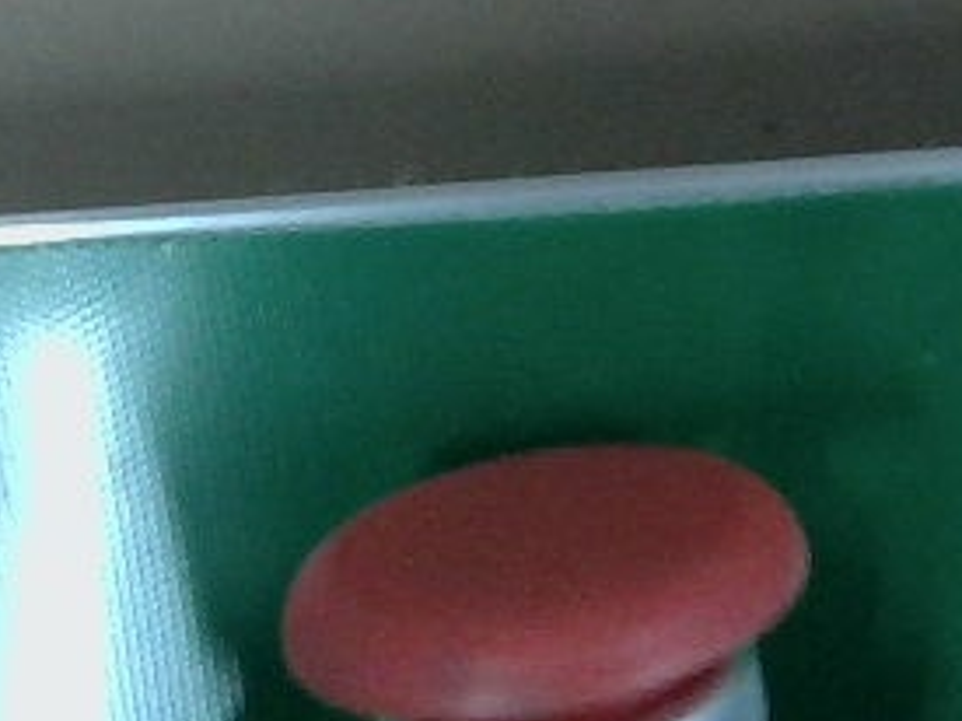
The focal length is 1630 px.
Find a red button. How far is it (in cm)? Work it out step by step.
Location: (543, 600)
Endpoints: (283, 637), (806, 562)
Size in pixels = √((806 − 283)² + (637 − 562)²) = 528 px
Physical size ≈ 4.1 cm
Depth = focal length × physical size / size in pixels = 1630 × 4.1 / 528 = 12.7 cm
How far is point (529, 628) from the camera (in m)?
0.117
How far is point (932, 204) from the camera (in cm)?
13.4
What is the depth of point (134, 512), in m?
0.146
